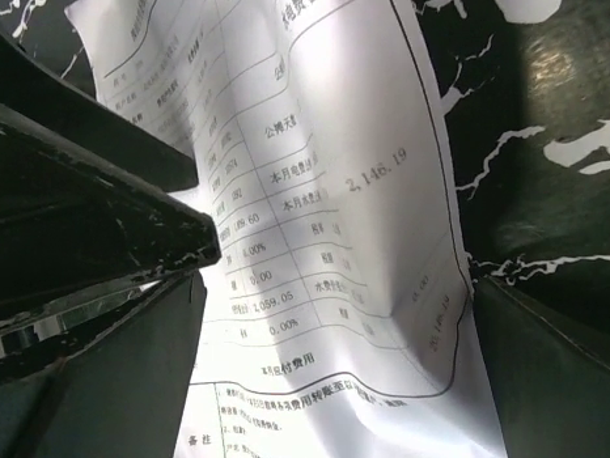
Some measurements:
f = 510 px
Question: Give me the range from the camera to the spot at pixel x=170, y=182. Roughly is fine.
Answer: 220 millimetres

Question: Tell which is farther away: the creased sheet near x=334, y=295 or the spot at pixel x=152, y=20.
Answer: the spot at pixel x=152, y=20

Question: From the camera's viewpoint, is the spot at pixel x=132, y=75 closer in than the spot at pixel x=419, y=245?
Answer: no

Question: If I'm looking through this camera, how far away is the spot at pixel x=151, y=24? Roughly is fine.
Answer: 224 millimetres

